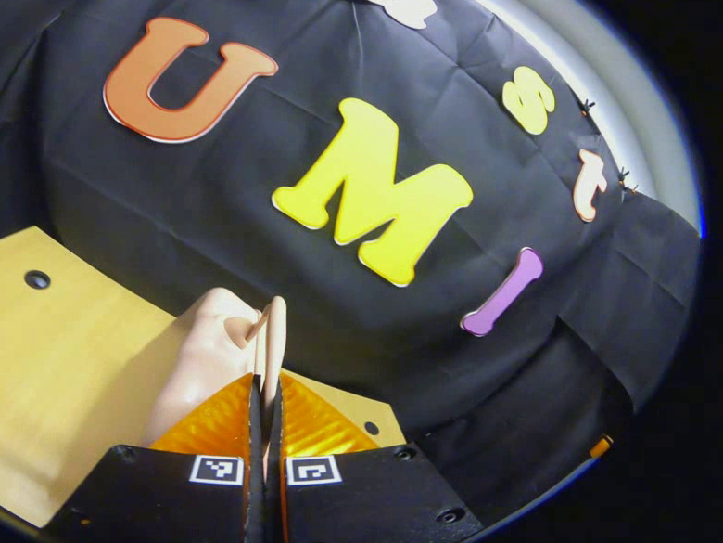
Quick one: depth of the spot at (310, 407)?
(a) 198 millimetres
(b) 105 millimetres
b
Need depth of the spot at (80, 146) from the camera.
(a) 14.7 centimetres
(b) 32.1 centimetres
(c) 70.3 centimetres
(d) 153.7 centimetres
b
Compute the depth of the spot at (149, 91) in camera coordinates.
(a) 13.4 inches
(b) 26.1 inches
a
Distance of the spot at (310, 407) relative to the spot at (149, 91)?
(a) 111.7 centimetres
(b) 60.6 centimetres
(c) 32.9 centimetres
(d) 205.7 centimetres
b
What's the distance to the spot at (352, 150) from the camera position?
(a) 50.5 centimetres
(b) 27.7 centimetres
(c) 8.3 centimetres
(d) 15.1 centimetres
a
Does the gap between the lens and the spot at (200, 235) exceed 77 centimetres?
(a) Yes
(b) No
b
